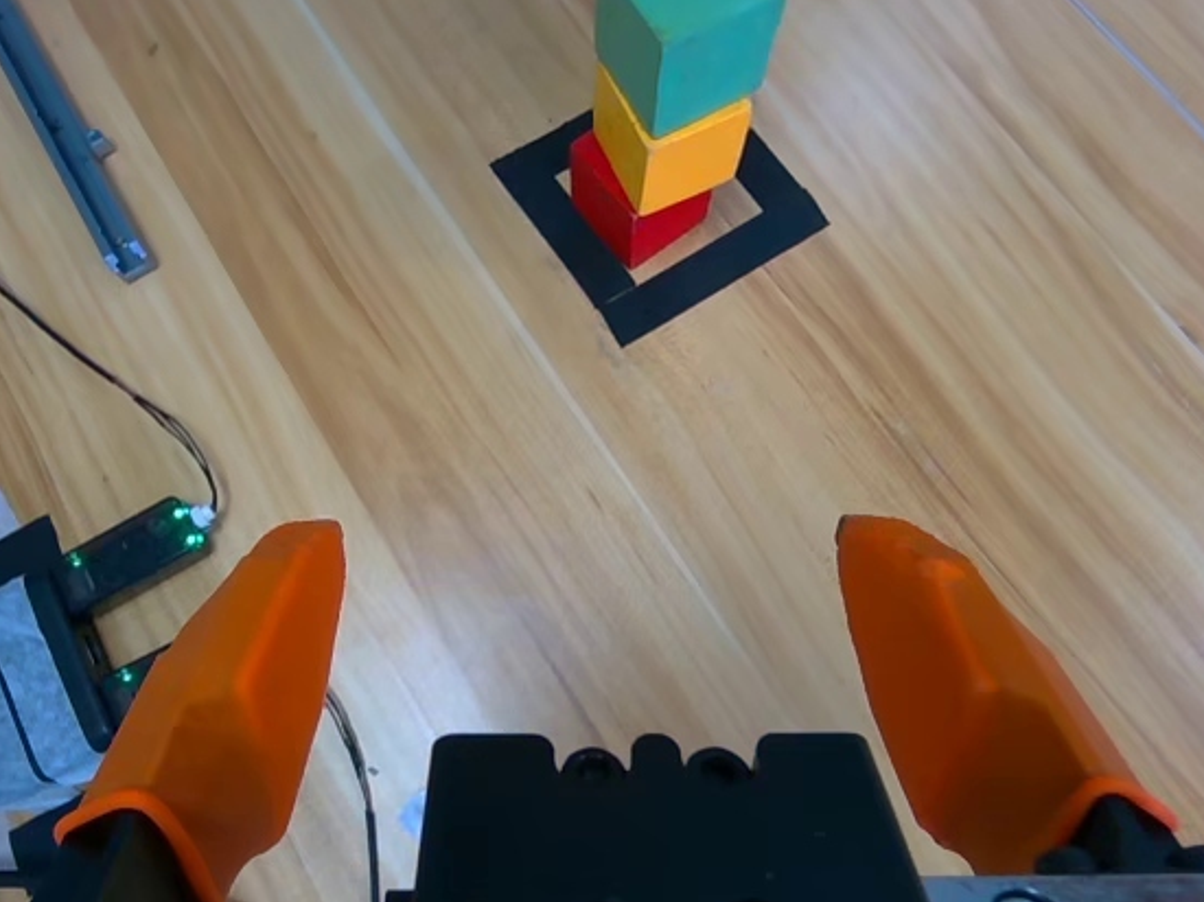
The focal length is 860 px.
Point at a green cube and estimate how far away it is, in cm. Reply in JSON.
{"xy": [686, 22], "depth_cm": 23.7}
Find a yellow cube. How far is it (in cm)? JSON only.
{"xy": [686, 163], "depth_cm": 28.9}
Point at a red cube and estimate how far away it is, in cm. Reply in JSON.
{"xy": [633, 235], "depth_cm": 32.7}
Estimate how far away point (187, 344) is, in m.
0.35
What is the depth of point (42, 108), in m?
0.36
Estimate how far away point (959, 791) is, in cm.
10.7
